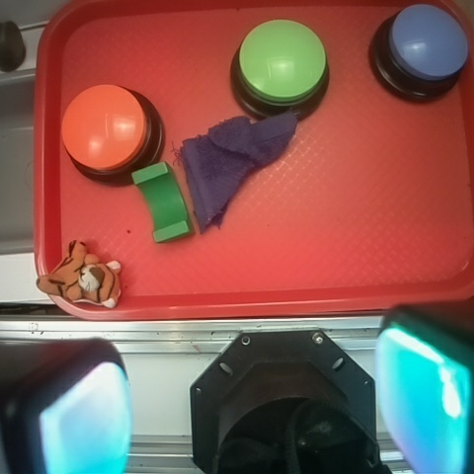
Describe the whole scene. A red tray holds three round buttons with dark bases, one orange, one green and one blue, along with a purple cloth, a green curved block and a small tiger-like toy. The tray rests on a surface with metal rails. Two dark gripper fingers with glowing pale blue-green faces and a black mount are at the bottom of the view.
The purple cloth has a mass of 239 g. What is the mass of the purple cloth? 239 g
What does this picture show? It shows a robot gripper's view of a red tray with colourful buttons, a cloth, a green block and a small toy on it.
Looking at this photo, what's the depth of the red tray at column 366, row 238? 28.7 centimeters
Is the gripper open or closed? The gripper is open.
